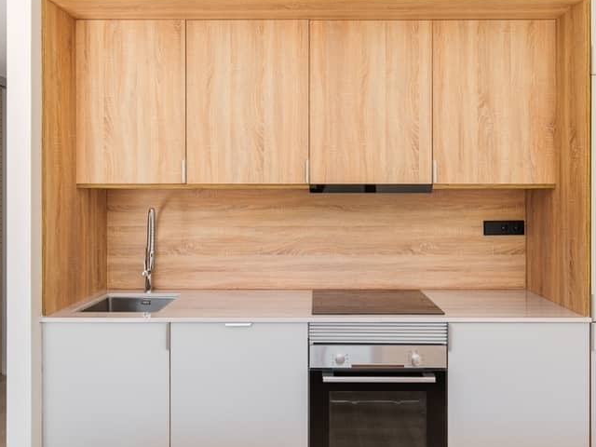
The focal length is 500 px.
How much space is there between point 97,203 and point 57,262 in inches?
19.3

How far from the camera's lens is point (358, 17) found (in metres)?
2.32

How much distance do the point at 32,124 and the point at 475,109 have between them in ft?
6.31

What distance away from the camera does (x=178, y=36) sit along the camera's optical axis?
2357 millimetres

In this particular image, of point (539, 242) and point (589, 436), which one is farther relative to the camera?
point (539, 242)

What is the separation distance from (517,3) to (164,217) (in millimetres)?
2009

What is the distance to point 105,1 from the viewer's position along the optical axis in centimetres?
222

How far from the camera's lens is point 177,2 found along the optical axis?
2213 millimetres

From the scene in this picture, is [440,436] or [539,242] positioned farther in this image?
[539,242]

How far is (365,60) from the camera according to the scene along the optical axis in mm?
2324

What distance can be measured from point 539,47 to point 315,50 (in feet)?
3.41

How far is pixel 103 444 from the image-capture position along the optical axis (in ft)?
6.93

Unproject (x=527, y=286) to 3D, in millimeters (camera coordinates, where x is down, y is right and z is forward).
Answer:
(338, 1235, 2676)

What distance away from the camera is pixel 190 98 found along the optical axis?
2.36m

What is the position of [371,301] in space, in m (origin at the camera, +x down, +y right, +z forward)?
(0.37, 0.35, 2.39)

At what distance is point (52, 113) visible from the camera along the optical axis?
2217 millimetres

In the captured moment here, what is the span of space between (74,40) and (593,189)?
94.9 inches

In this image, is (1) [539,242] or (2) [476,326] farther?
(1) [539,242]

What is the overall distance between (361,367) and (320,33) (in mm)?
1503

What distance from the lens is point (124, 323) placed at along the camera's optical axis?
2101mm

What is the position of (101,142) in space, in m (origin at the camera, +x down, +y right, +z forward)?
(-0.38, -0.91, 2.38)
